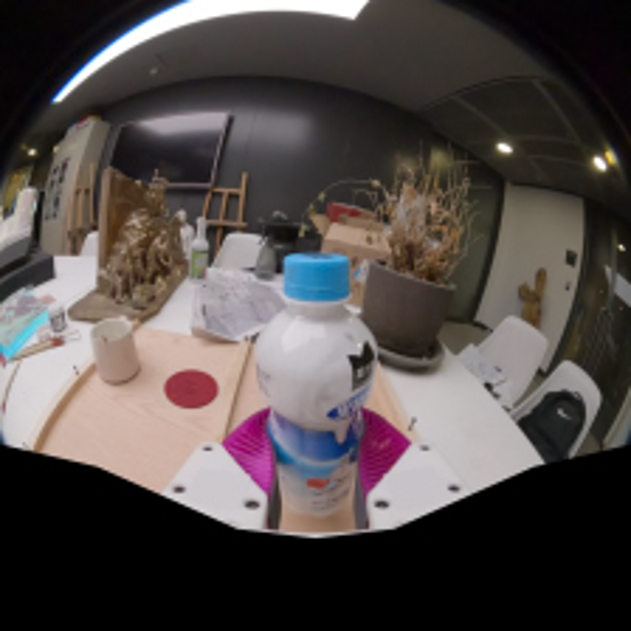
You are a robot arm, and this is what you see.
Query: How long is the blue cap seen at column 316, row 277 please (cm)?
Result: Approx. 2.3 cm.
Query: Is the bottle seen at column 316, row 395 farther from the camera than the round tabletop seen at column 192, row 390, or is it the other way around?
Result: The round tabletop.
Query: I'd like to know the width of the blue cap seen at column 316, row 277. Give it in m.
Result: Approx. 0.017 m.
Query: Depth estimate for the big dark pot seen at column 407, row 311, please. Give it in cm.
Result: Approx. 49.6 cm.
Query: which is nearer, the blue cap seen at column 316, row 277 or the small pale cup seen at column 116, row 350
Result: The blue cap.
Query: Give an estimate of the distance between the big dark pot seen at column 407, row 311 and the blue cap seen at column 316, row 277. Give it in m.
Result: Approx. 0.450 m.
